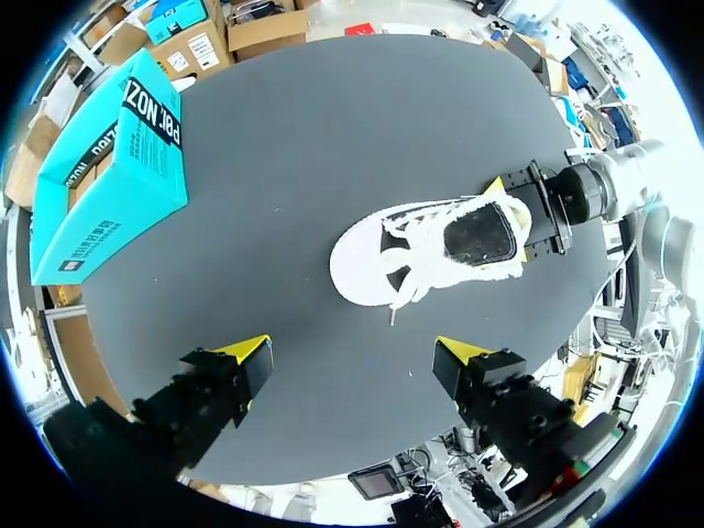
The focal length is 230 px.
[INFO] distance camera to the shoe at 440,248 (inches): 7.2
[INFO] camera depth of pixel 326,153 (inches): 10.4
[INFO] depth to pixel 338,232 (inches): 10.3
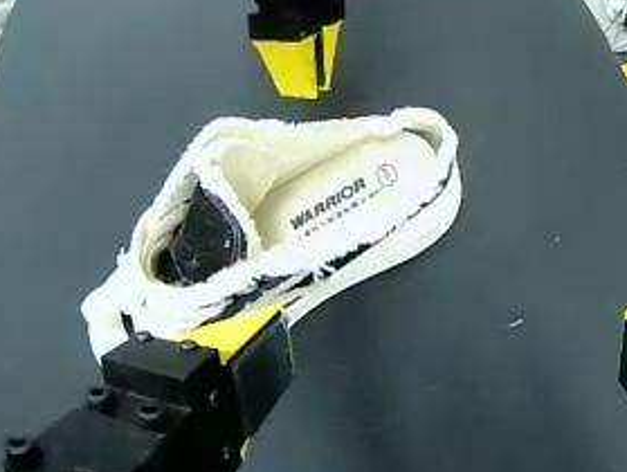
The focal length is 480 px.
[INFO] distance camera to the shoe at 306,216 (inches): 10.9
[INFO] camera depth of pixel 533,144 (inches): 11.0
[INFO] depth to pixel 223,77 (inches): 14.7
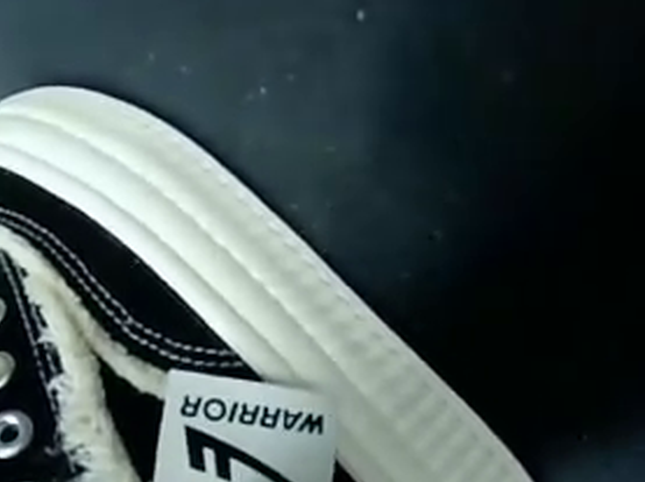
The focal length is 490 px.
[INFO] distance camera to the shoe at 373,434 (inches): 3.5
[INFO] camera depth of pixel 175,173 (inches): 4.6
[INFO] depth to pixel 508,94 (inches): 3.1
